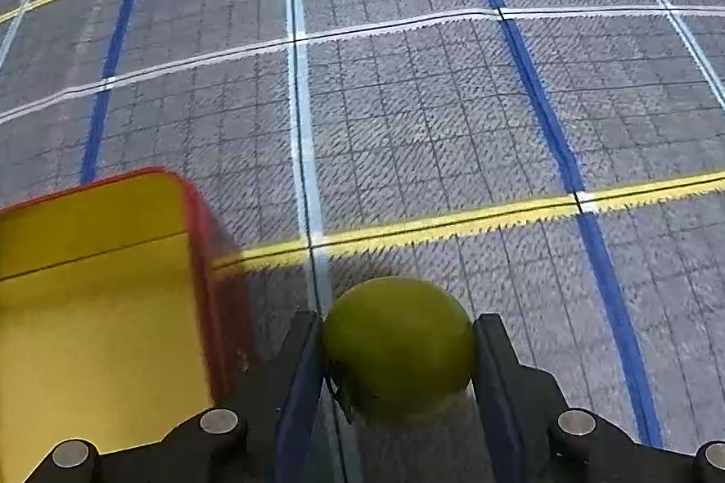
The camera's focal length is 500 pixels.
Let's figure out how wide the green fruit is.
=> 3.3 cm
Estimate how far from the lens the green fruit is.
=> 10.2 cm
